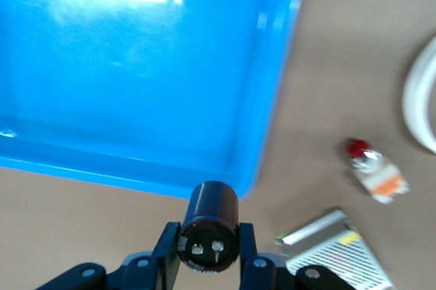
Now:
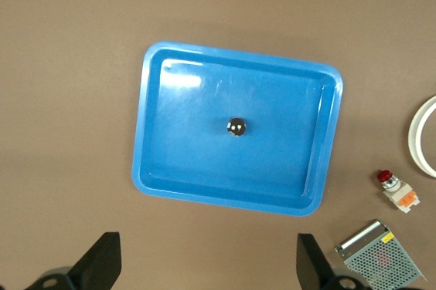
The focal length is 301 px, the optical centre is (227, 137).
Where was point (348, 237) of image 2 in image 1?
[295, 228]
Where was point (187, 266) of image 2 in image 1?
[72, 253]
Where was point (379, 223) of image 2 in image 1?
[342, 214]
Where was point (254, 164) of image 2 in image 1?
[154, 121]
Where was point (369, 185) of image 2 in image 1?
[333, 160]
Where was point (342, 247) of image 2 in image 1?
[285, 240]
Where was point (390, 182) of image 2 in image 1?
[365, 160]
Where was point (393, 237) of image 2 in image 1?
[357, 237]
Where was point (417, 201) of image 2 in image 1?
[404, 188]
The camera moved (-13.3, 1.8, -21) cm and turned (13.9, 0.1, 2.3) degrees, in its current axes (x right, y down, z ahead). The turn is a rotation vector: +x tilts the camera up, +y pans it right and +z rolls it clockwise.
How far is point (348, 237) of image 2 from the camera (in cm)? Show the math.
In image 1: (295, 228)
Lens distortion: small
Without the rotation = (295, 228) rotated by (-13.9, -0.1, -2.3) degrees = (308, 312)
Disparity in y = 312 - 237 = 75 px
Pixels from centre = 312 - 137 = 175 px
Depth = (focal length * move down - pixels from centre * move ahead) / disparity = (301 * 1.8 - 175 * (-21)) / 75 = (541.8 - (-3675)) / 75 = 4216.8 / 75 = 56.2 cm
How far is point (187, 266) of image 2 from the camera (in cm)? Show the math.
In image 1: (72, 253)
Lens distortion: small
Without the rotation = (72, 253) rotated by (-13.9, -0.1, -2.3) degrees = (56, 355)
Disparity in x = 56 - 187 = -131 px
Pixels from centre = 56 - 227 = -171 px
Depth = (focal length * move right - pixels from centre * move ahead) / disparity = (301 * (-13.3) - (-171) * (-21)) / (-131) = (-4003.3 - 3591) / (-131) = -7594.3 / (-131) = 58.0 cm
